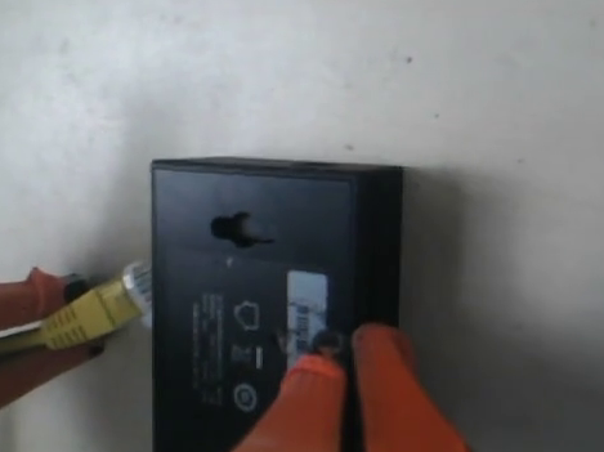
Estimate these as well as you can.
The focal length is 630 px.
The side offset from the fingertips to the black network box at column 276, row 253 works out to 1.5 centimeters to the left.
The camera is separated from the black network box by 12.1 centimeters.
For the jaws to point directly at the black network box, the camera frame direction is up.
